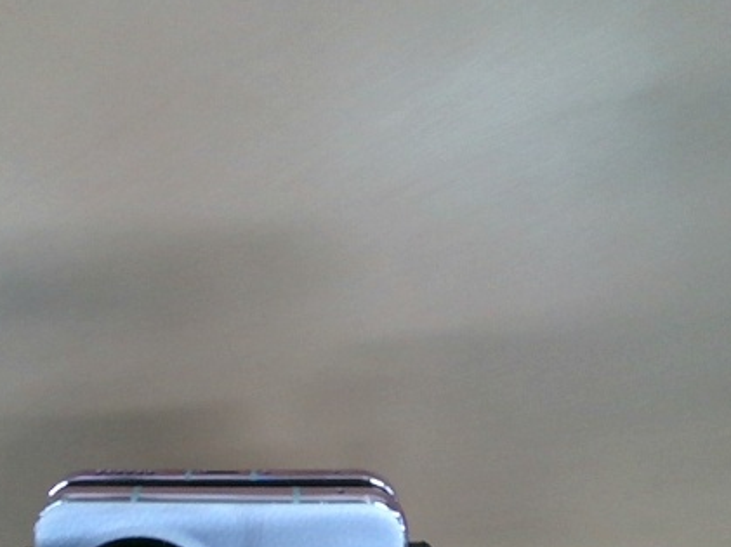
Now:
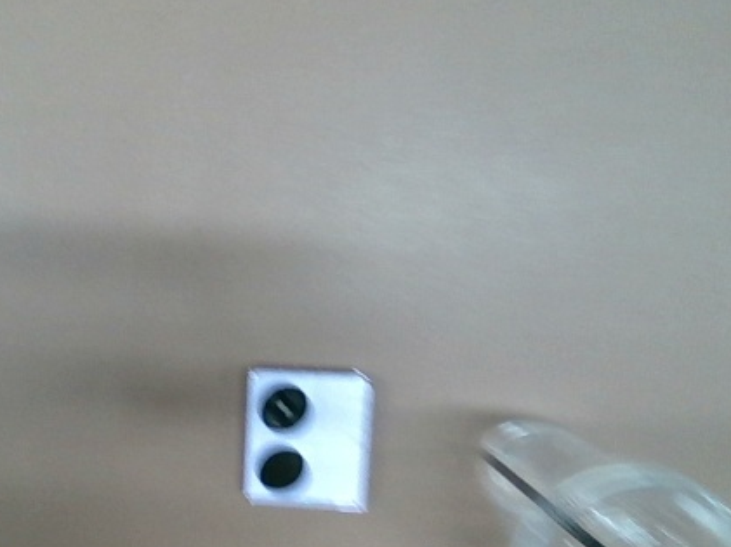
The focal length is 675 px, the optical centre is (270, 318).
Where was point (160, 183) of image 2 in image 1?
[666, 29]
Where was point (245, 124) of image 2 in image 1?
out of view
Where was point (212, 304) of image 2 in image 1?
out of view
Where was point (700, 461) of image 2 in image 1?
out of view
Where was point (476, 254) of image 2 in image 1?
out of view
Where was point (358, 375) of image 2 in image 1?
out of view
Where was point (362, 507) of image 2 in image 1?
out of view
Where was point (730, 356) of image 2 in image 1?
out of view
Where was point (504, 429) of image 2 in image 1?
out of view
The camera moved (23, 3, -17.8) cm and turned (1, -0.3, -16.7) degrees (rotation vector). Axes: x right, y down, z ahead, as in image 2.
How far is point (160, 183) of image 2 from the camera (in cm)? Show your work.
Same point in image 1: (666, 29)
Lens distortion: small
With the camera's turn undone = (666, 29) rotated by (-1, 0.3, 16.7) degrees = (733, 167)
Parallax in x = 733 - 160 = 573 px
Pixels from centre = 733 - 270 = 463 px
Depth = (focal length * move right - pixels from centre * move ahead) / parallax = (675 * 23 - 463 * (-17.8)) / 573 = (15525 - (-8241.4)) / 573 = 23766.4 / 573 = 41.5 cm
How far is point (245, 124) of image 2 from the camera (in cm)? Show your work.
Same point in image 1: out of view, so can't triangulate
Depth by eye ≈ 40.3 cm
